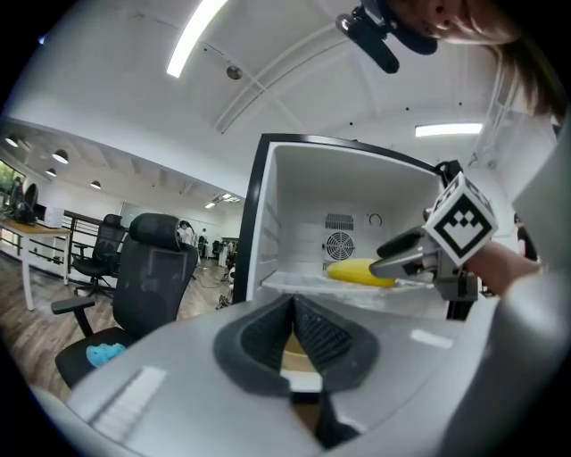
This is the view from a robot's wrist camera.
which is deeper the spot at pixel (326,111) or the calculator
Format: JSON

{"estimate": null}

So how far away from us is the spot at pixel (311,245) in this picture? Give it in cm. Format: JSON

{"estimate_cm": 38.5}

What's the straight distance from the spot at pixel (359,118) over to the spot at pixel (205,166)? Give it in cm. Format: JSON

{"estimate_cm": 312.3}

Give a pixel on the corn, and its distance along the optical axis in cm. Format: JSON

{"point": [359, 272], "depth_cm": 24.2}

